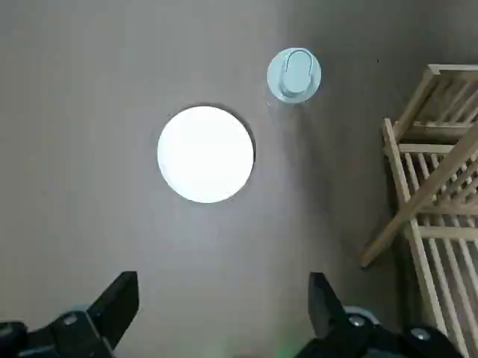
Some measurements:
> Is a pale plate in the frame?
Yes
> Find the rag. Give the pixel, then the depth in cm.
I don't see the rag anywhere in the frame.
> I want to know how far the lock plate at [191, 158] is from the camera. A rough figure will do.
This photo doesn't show any lock plate.
